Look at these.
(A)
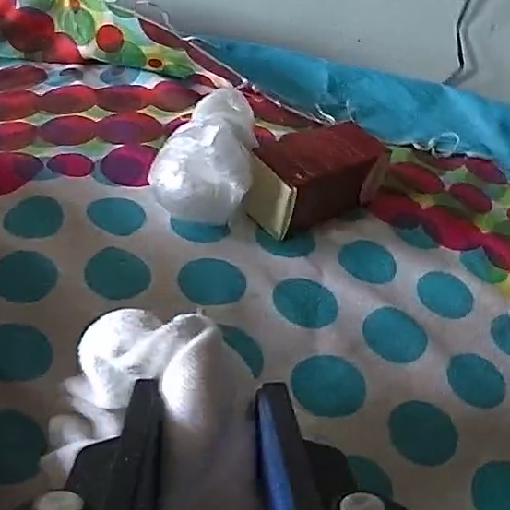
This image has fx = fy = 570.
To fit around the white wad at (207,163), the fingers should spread 3 cm.
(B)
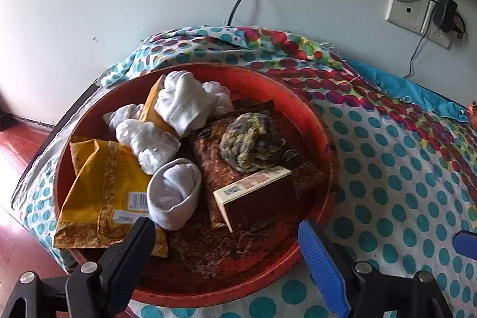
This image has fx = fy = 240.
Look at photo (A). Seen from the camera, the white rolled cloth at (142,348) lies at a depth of 12 cm.
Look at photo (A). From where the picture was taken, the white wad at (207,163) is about 20 cm away.
